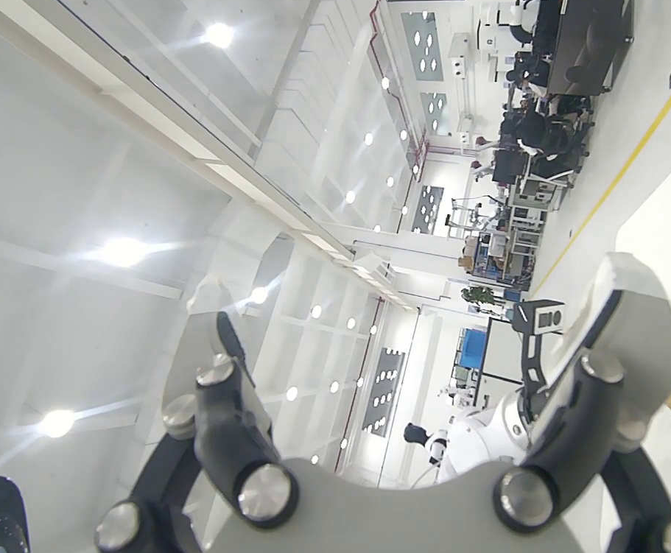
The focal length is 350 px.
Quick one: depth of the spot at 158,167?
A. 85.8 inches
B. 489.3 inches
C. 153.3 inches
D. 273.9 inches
C

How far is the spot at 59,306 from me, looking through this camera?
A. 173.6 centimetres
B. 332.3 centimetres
B

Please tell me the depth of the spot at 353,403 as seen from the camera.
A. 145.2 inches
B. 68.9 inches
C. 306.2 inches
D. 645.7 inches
C

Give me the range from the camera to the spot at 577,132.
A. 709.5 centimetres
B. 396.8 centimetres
B

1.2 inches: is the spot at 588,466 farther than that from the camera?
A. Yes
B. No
A

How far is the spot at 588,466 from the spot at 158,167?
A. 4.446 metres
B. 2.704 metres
A

